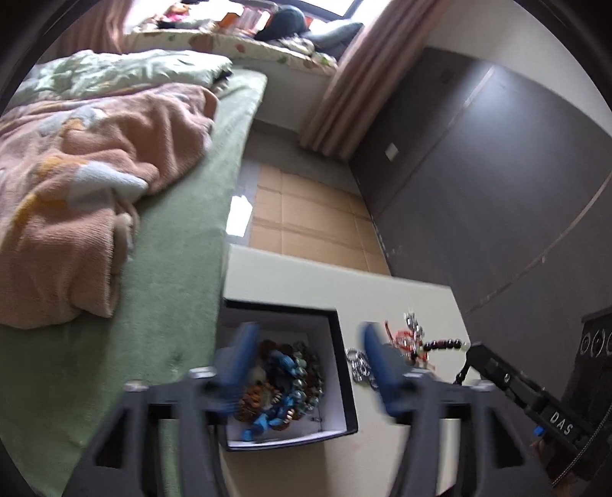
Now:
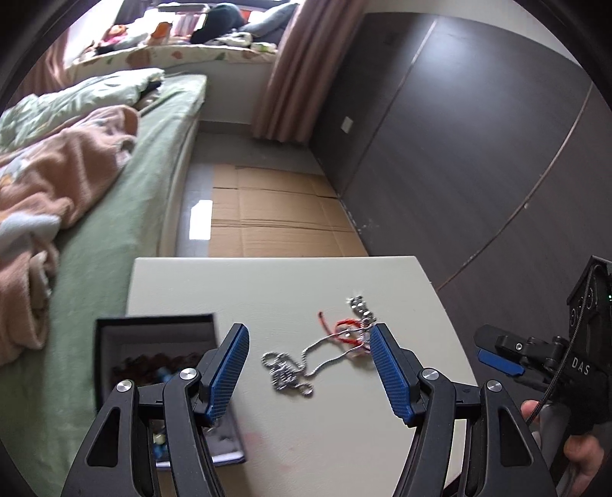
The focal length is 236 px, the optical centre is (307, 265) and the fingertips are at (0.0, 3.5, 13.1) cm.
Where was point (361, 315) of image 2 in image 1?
[413, 329]
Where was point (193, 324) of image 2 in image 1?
[309, 316]
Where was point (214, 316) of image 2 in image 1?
[337, 312]
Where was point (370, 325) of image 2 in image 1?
[420, 338]
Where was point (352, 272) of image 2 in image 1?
[399, 291]
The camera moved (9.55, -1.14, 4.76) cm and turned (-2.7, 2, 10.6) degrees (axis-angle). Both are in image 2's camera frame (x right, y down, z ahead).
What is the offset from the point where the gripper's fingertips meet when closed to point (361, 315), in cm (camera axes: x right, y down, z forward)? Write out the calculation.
Same point in image 1: (413, 329)
Lens distortion: too large to triangulate
Depth by eye ≈ 28.8 cm
Right of the camera ≈ 6.8 cm
Down from the camera ≈ 6.3 cm
Offset = (right, down, depth) − fingertips = (6.8, 6.3, 28.8) − (0.0, 3.5, 13.1) = (6.8, 2.8, 15.7) cm
If I closed now, would that point be between the fingertips? no
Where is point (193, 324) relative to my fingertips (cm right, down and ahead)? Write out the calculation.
Same point in image 1: (309, 316)
Lens distortion: too large to triangulate
Depth by eye ≈ 16.8 cm
Right of the camera ≈ -9.1 cm
Down from the camera ≈ 4.6 cm
Offset = (right, down, depth) − fingertips = (-9.1, 4.6, 16.8) − (0.0, 3.5, 13.1) = (-9.1, 1.1, 3.7) cm
If I closed now, would that point be between the fingertips? no
